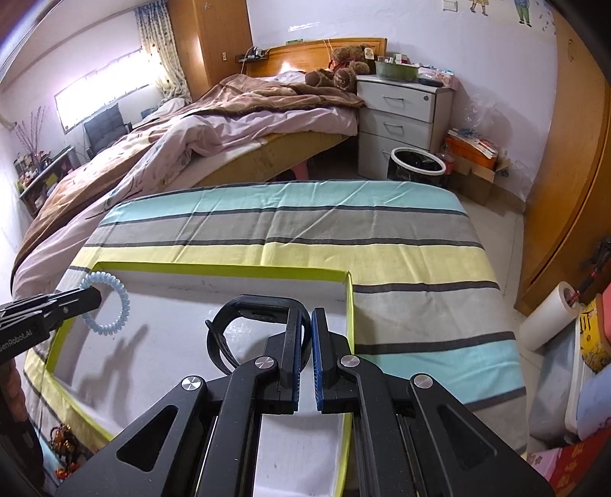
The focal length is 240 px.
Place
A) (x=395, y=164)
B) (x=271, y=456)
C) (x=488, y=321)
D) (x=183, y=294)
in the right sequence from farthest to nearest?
1. (x=395, y=164)
2. (x=183, y=294)
3. (x=488, y=321)
4. (x=271, y=456)

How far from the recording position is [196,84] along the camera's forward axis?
69.14 inches

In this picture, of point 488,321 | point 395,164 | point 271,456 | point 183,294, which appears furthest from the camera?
point 395,164

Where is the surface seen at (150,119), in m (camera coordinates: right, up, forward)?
(-1.578, 1.406, 1.729)

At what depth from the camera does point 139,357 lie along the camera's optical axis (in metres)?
0.150

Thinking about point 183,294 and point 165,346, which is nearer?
point 165,346

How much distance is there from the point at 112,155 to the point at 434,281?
159.5 centimetres

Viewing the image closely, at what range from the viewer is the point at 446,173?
96.4cm

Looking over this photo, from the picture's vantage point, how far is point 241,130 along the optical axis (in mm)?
749

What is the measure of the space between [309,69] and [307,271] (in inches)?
73.50

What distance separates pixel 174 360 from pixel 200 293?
0.063m

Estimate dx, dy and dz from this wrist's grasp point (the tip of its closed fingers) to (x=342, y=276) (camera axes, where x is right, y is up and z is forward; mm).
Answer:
(25, 23, 26)

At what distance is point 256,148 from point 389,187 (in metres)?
0.653

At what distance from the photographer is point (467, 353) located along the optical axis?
0.129 m

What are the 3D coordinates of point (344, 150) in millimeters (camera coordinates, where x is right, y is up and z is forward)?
(238, 618, 1255)

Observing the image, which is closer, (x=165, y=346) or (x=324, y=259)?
(x=165, y=346)

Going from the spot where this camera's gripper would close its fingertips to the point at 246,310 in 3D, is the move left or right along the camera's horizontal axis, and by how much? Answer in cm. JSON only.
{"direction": "left", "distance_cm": 3.6}

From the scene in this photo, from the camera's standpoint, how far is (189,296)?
0.615 ft

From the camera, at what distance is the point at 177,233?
257 mm

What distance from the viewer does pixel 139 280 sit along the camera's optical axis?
0.196m

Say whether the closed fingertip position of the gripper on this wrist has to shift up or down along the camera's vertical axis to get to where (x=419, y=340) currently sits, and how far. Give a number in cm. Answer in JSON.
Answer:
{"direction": "down", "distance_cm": 2.3}

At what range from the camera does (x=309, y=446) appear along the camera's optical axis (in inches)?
4.20

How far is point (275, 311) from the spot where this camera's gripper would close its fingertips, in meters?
0.019

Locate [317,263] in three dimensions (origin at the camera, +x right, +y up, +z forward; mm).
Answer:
(12, -6, 205)

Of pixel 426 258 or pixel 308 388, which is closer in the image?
pixel 308 388

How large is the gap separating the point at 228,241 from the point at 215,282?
0.218 ft

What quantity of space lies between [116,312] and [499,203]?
163.8 cm
